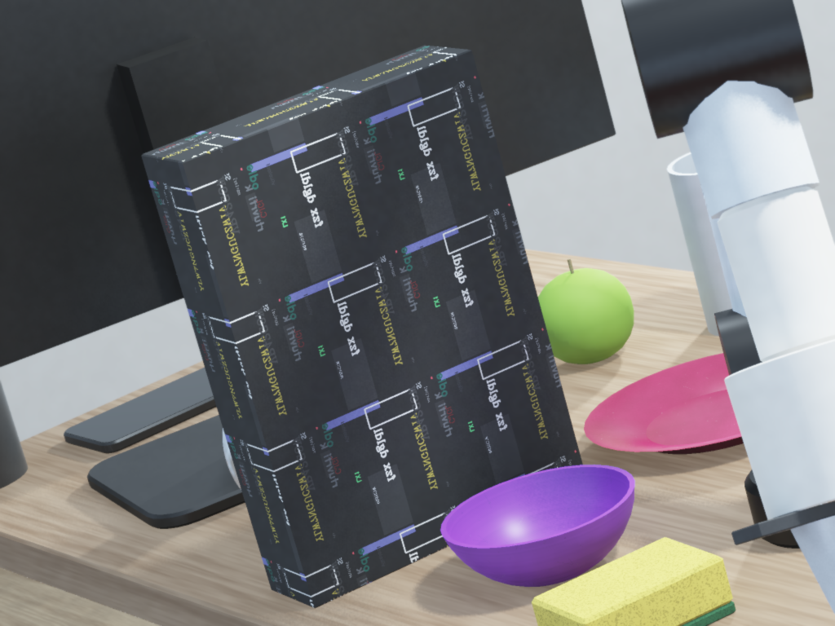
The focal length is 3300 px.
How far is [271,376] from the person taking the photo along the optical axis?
1.86 metres

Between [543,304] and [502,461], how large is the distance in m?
0.25

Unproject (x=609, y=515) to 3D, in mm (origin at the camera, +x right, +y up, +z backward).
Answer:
(105, -111, -1802)

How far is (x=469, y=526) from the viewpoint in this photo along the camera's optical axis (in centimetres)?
187.3

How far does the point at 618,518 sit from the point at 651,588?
0.12m

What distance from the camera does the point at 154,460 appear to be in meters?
2.21

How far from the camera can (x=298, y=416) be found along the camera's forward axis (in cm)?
187.2

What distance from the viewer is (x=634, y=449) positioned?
1.96 meters

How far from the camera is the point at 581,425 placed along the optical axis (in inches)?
81.74

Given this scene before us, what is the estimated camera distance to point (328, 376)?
6.162 feet

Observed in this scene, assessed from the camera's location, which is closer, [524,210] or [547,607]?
[547,607]

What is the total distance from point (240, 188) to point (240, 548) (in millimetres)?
285

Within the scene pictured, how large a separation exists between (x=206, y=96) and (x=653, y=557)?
1.728 feet

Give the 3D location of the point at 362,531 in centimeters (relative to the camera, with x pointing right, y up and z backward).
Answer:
(-3.2, -12.5, -190.1)

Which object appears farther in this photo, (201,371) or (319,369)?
(201,371)

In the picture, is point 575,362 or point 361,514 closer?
point 361,514

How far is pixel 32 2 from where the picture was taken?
6.831ft

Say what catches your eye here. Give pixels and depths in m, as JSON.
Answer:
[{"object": "bowl", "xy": [540, 515], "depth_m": 1.890}, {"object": "box", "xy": [363, 315], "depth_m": 1.885}]
